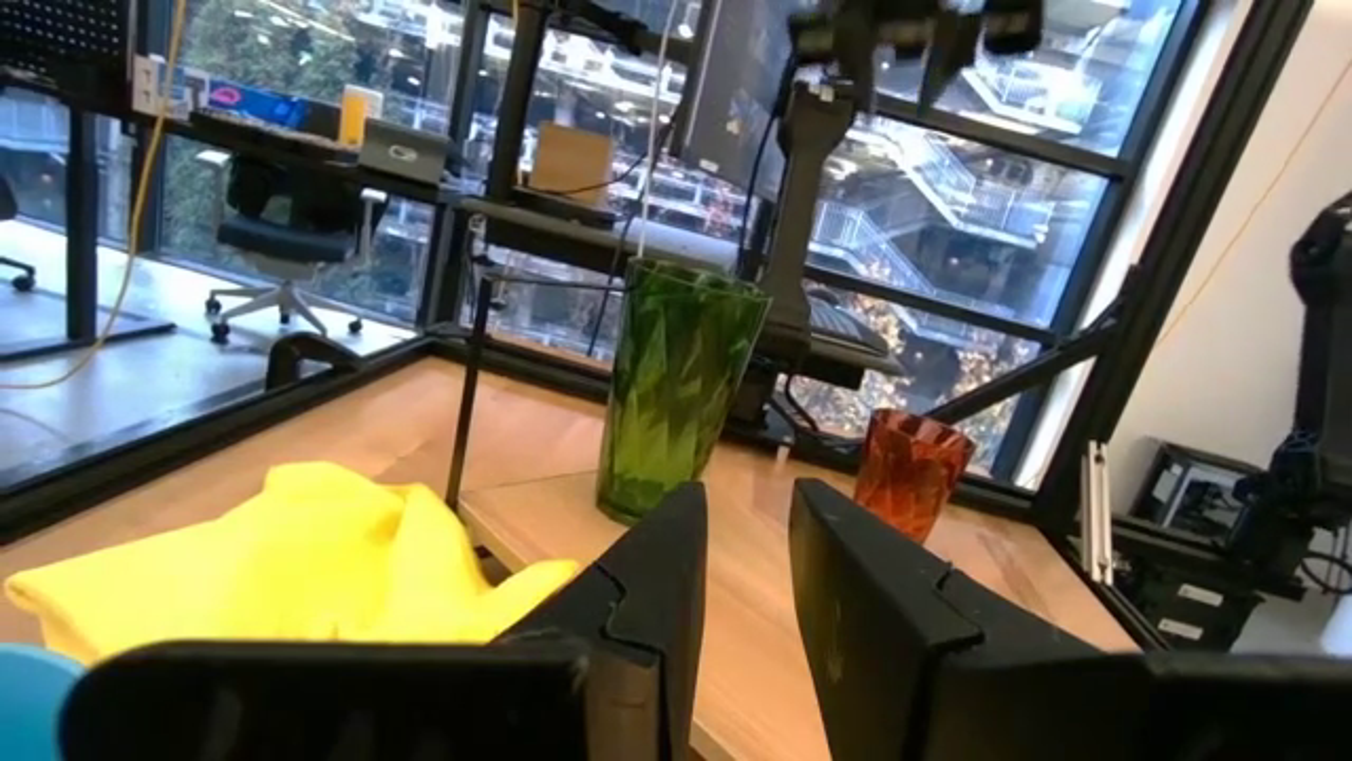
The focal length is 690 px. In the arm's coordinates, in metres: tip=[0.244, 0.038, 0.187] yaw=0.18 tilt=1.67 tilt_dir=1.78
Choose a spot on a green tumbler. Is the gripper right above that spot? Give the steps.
Green tumbler: at (691, 324)
Where the gripper would land: below the image
Offset right in the image ≈ -0.002 m
Offset up in the image ≈ 0.298 m
Image right, in the arm's axes = (cos(yaw), sin(yaw)) = (cos(0.18), sin(0.18)) = (0.984, 0.179)
Image up, in the arm's axes = (-sin(yaw), cos(yaw)) = (-0.179, 0.984)
Move = offset right * image right + offset up * image up = -0.002 * (0.984, 0.179) + 0.298 * (-0.179, 0.984) = (-0.055, 0.293) m
Target = tip + move = (0.244, 0.038) + (-0.055, 0.293) = (0.189, 0.331) m
Distance to move = sqrt((-0.055)^2 + 0.293^2) = 0.298 m
Lined up (within 0.02 m)? 0.298 >= 0.02, so no
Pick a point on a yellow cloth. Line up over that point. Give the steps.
Yellow cloth: at (334, 561)
Where the gripper would land: below the image
Offset right in the image ≈ -0.142 m
Offset up in the image ≈ 0.197 m
Image right, in the arm's axes = (cos(yaw), sin(yaw)) = (cos(0.18), sin(0.18)) = (0.984, 0.179)
Image up, in the arm's axes = (-sin(yaw), cos(yaw)) = (-0.179, 0.984)
Move = offset right * image right + offset up * image up = -0.142 * (0.984, 0.179) + 0.197 * (-0.179, 0.984) = (-0.175, 0.168) m
Target = tip + move = (0.244, 0.038) + (-0.175, 0.168) = (0.069, 0.206) m
Distance to move = sqrt((-0.175)^2 + 0.168^2) = 0.243 m
Lined up before moving (within 0.02 m)? 0.243 >= 0.02, so no
